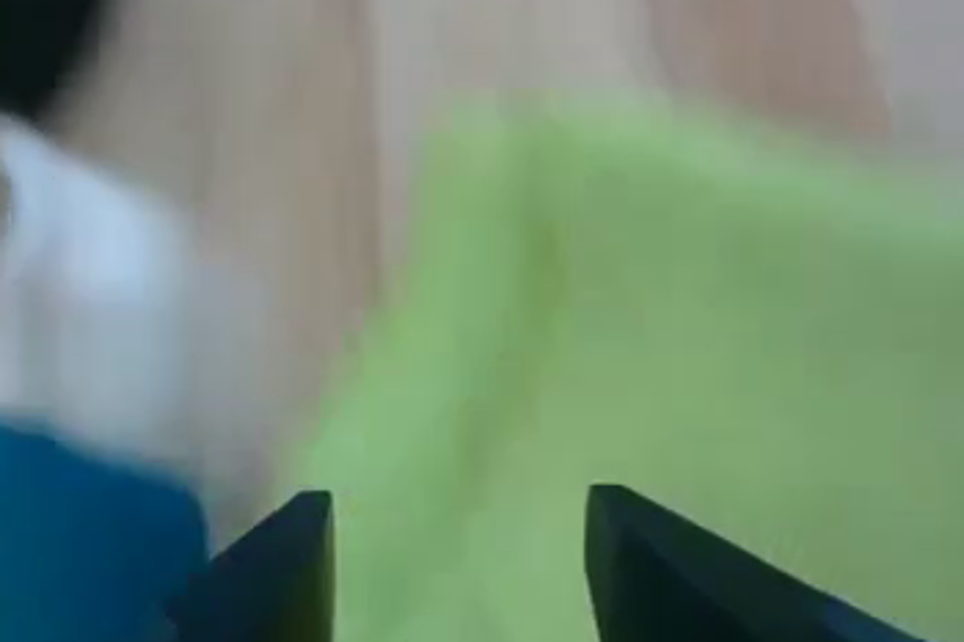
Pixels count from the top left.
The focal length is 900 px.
[request] Judging by the photo, are the gripper fingertips left of the cloth seen at x=874, y=362 or right of it?
[reply] Left.
[request] Looking at this image, if the gripper moves 2 centimeters forward, will the fingertips travel beyond the cloth seen at x=874, y=362?
[reply] No.
